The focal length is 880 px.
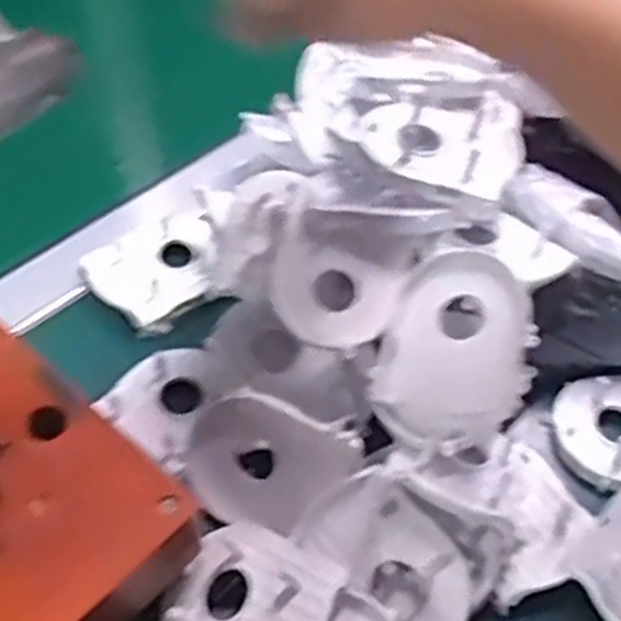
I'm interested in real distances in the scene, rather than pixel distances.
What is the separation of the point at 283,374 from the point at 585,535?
0.17 meters

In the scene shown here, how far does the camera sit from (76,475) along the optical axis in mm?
373

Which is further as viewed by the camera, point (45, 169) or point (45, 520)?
point (45, 169)

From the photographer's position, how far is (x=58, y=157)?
114.6 centimetres

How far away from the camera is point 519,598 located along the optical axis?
405 millimetres

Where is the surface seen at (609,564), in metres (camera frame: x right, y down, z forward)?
(0.138, 0.117, 0.405)

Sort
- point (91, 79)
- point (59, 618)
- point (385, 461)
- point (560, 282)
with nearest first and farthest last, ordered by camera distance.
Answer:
point (59, 618)
point (385, 461)
point (560, 282)
point (91, 79)

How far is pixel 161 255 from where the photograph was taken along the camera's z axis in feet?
1.72

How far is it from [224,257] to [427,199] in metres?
0.11

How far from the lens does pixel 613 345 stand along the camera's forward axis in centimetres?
46.6

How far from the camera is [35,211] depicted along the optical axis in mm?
1172

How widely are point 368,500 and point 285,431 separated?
0.05m

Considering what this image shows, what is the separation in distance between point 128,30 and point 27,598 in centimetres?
85.8

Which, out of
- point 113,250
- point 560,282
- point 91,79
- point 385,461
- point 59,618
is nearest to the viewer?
point 59,618

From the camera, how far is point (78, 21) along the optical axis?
103.5cm

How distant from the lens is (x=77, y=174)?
1168 mm

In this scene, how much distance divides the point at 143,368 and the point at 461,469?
174 millimetres

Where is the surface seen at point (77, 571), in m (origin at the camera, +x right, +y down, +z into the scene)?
(-0.093, 0.104, 0.361)

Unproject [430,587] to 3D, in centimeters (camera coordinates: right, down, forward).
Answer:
(5.3, 12.1, 39.1)

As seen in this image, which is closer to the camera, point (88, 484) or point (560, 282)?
point (88, 484)

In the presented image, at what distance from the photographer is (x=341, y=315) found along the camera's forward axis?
43.9 cm

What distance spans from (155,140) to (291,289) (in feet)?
2.64

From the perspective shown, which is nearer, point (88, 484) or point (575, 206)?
point (88, 484)
